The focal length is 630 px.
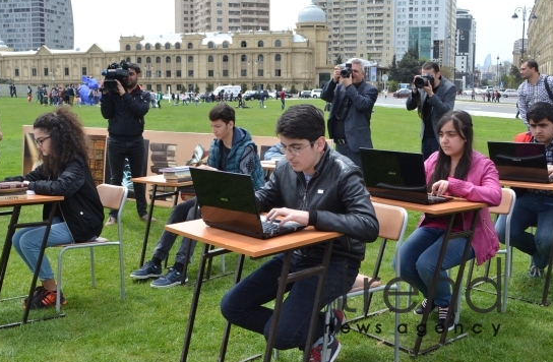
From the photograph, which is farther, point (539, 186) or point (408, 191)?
point (539, 186)

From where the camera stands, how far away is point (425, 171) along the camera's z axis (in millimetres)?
4444

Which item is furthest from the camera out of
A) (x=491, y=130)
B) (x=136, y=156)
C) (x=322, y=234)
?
(x=491, y=130)

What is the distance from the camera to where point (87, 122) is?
97.3ft

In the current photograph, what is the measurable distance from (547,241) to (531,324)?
0.93 m

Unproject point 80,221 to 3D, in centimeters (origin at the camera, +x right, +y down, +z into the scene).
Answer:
(-166, 34, 532)

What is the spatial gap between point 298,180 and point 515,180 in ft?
8.30

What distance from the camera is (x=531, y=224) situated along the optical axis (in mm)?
5784

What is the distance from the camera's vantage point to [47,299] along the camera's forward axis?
212 inches

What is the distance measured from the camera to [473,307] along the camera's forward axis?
5.24m

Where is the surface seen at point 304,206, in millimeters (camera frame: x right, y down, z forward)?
(167, 155, 3769)

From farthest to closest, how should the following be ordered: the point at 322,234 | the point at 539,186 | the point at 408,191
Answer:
1. the point at 539,186
2. the point at 408,191
3. the point at 322,234

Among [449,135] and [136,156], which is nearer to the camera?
[449,135]

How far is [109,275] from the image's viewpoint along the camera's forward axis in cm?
639

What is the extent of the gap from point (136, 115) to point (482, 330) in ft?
18.0

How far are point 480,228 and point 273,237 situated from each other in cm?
200

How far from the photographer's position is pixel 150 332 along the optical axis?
4.81 metres

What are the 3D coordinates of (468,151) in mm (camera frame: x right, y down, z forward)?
(1420, -222, 4678)

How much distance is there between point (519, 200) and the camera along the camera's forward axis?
19.2ft

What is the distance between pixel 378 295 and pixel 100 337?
245 cm

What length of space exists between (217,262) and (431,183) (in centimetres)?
290

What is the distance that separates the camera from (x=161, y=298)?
5.67 metres

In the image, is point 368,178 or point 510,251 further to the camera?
point 510,251
